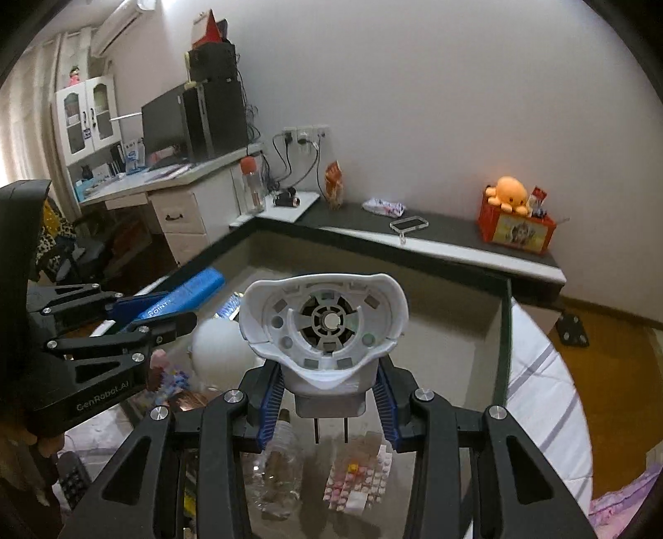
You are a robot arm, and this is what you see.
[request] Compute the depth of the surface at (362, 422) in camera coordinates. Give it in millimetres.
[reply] 157 mm
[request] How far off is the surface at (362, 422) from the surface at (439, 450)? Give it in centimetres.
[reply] 12 cm
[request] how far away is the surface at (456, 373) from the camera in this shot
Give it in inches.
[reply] 7 in
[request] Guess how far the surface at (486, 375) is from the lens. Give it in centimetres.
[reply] 15 cm
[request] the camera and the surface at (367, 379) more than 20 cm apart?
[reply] no
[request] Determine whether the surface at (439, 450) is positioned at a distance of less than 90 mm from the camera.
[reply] yes
